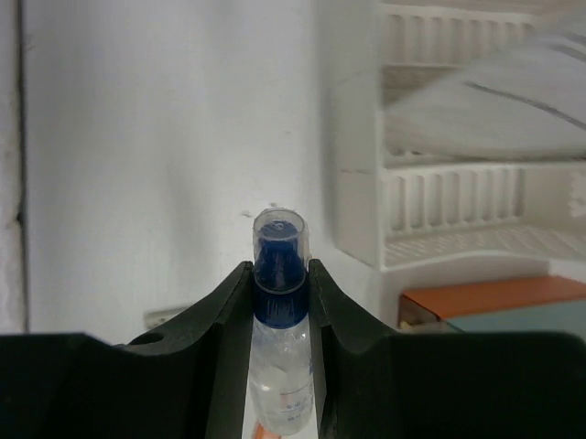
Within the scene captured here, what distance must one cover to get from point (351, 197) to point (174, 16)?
8.52 inches

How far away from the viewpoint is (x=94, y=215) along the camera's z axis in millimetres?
308

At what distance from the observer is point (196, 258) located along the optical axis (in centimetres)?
33.8

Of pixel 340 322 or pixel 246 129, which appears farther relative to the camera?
pixel 246 129

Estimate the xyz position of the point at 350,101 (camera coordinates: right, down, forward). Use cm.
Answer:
(4.8, -10.4, 31.2)

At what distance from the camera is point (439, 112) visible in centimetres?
25.4

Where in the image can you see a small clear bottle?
[281,366]

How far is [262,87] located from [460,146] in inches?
7.37

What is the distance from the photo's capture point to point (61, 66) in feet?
0.932

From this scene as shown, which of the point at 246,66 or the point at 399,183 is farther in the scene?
the point at 399,183

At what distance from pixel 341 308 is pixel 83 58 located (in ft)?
1.009

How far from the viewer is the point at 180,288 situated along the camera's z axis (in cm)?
33.8

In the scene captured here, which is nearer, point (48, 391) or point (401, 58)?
point (48, 391)

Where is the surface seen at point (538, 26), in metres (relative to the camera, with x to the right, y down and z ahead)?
(0.268, -0.216, 0.393)

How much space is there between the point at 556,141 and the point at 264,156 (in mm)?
234

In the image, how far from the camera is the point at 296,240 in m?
0.122

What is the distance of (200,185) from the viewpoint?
1.077ft

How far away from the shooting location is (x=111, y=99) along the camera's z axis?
297 mm
